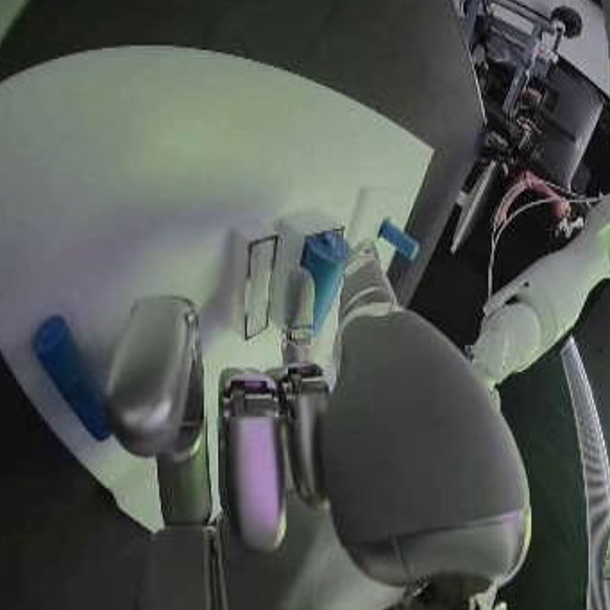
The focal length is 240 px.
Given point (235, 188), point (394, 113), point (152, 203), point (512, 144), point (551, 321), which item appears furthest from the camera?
point (512, 144)

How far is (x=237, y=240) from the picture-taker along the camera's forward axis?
0.412 ft

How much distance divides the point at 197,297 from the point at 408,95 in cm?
21.1

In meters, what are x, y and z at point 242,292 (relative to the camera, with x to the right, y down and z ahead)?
(-0.036, -0.006, 0.137)

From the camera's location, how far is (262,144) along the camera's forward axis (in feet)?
0.359

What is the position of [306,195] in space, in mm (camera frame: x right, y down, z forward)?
(0, -55, 149)

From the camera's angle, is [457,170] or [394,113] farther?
[457,170]

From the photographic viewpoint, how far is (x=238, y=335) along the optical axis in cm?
16.1

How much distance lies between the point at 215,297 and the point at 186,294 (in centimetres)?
1.9

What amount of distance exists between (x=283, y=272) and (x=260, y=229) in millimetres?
26

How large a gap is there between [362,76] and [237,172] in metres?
0.098

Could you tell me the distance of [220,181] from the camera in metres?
0.103

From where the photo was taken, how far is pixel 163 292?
10.5cm

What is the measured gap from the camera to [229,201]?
11.2 centimetres

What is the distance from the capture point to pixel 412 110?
0.189 metres

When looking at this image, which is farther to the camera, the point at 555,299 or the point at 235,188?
the point at 555,299

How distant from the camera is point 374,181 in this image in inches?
7.86

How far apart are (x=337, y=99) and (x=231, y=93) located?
6.9 cm

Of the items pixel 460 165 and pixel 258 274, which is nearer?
pixel 258 274

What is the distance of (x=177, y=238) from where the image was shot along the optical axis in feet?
0.328

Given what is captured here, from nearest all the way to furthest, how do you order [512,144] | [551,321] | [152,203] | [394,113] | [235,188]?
[152,203] → [235,188] → [394,113] → [551,321] → [512,144]

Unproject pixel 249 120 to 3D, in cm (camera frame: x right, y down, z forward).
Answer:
(-2.7, -6.7, 9.9)

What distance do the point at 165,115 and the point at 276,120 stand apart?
0.053 metres
